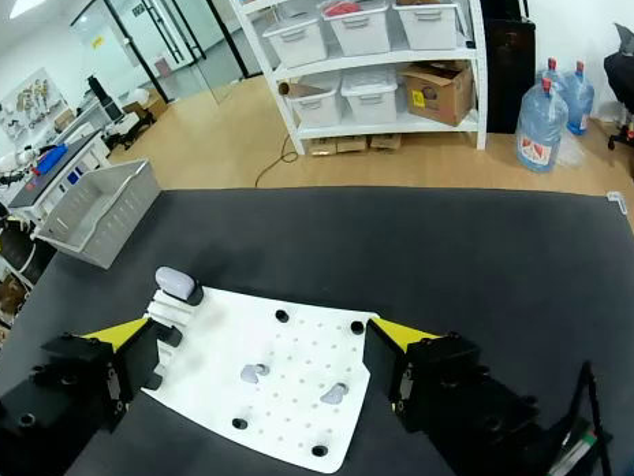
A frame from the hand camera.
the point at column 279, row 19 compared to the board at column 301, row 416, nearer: The board at column 301, row 416.
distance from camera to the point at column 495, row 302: 247 mm.
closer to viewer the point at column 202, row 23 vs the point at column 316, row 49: The point at column 316, row 49.
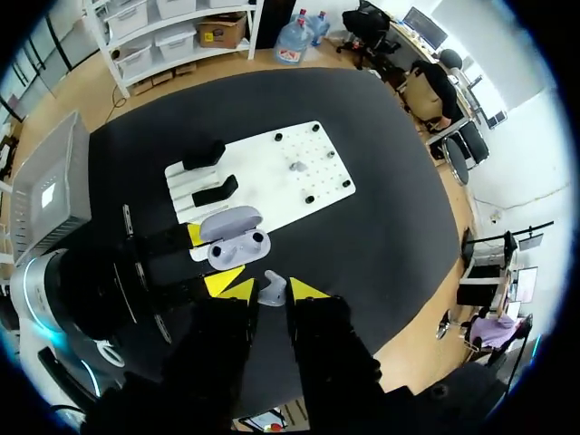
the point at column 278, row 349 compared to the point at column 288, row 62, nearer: The point at column 278, row 349.
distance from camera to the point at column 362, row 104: 400 mm.
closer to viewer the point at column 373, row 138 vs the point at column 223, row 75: The point at column 373, row 138.
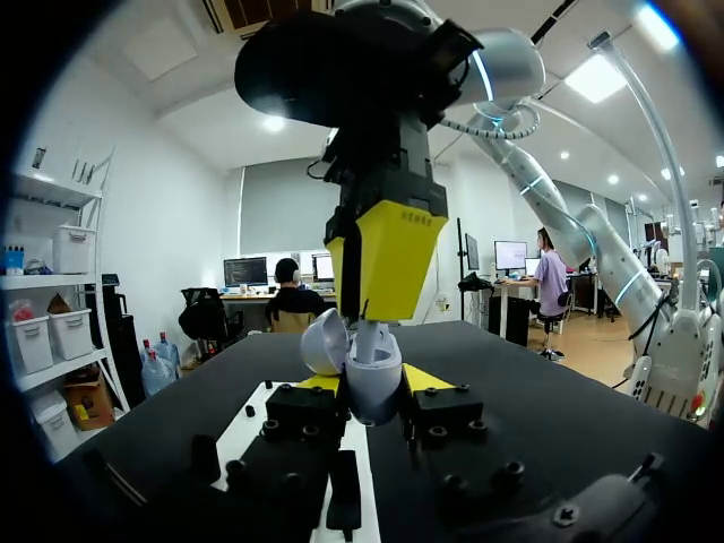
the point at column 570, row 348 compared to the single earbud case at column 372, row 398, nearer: The single earbud case at column 372, row 398.
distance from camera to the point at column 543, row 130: 1813 mm.
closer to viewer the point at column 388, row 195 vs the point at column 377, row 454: The point at column 388, row 195.
